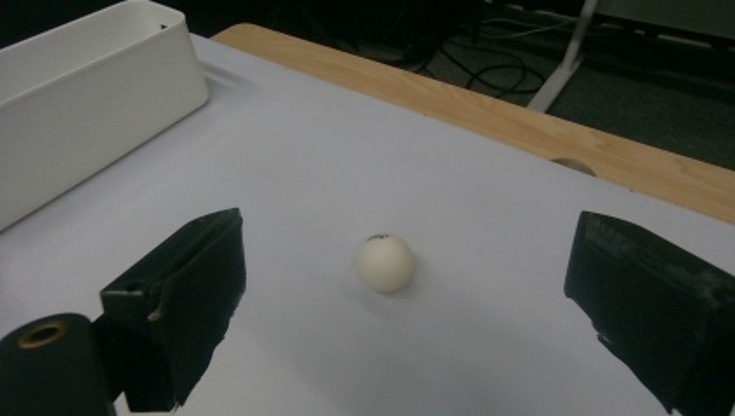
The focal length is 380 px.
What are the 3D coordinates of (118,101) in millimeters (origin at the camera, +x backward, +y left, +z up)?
(-345, 229, 98)

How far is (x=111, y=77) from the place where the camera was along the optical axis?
33.1cm

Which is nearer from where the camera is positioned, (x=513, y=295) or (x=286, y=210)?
(x=513, y=295)

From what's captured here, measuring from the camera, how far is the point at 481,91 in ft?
5.012

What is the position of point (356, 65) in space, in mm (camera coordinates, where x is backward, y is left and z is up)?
(-515, 15, 195)

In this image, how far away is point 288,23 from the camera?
1.555 metres

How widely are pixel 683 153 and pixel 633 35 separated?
2.732ft

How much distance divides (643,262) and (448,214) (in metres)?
0.247

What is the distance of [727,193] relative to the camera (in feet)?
1.115

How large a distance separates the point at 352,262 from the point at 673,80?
1.866 meters

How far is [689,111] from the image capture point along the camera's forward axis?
1405 mm

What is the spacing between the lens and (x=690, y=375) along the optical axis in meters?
0.061

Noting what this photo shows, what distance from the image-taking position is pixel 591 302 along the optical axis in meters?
0.082

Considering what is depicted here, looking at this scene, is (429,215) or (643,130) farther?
(643,130)

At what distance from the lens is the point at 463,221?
12.18 inches

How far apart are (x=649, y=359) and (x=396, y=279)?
0.598 ft

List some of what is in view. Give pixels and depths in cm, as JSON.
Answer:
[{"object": "ball", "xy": [387, 264], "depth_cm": 24.6}]

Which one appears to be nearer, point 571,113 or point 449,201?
point 449,201
